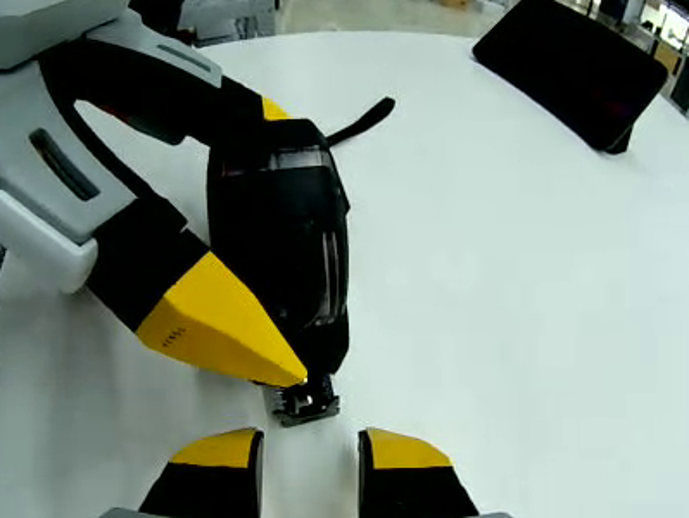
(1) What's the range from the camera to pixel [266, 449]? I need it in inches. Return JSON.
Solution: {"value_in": 5.4}
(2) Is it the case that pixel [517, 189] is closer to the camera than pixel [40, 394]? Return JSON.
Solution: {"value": false}
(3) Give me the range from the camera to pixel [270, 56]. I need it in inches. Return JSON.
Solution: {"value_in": 14.7}
